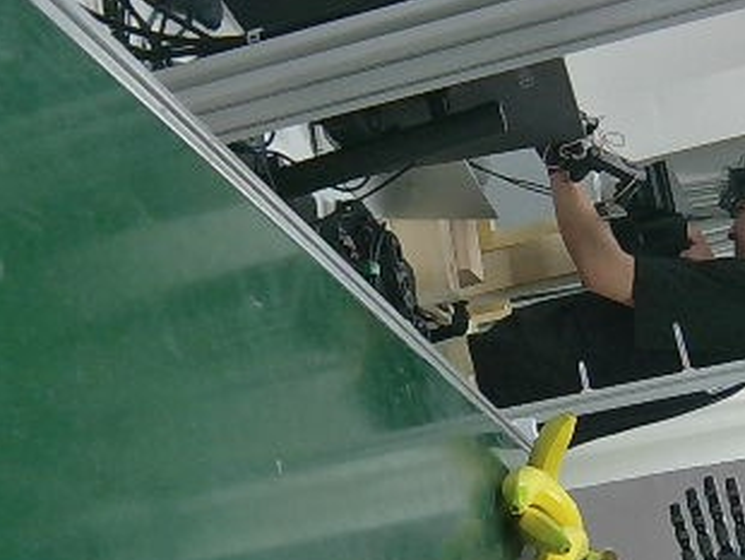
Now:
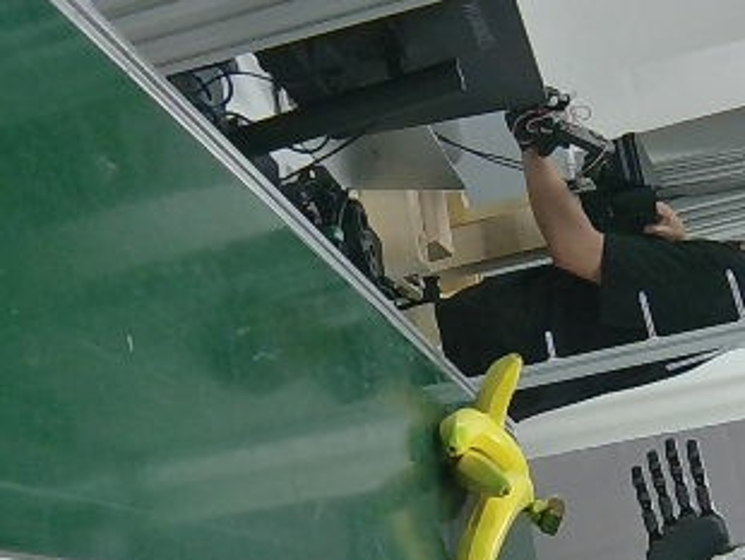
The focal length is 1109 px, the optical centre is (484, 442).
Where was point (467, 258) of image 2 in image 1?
[495, 284]
